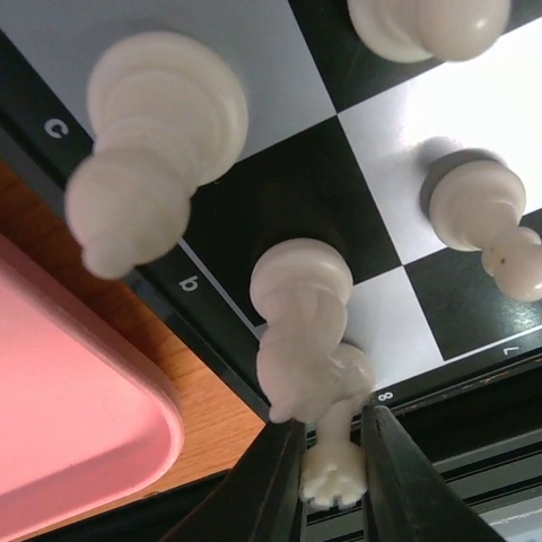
fingertip approach offset of the pink tray seen at (79, 426)	1.9 centimetres
required vertical TCP shift to the white pawn seen at (478, 200), wrist frame	Up 5.3 centimetres
the white pawn seen at (478, 200) offset from gripper (L/R)	Right 2.2 centimetres
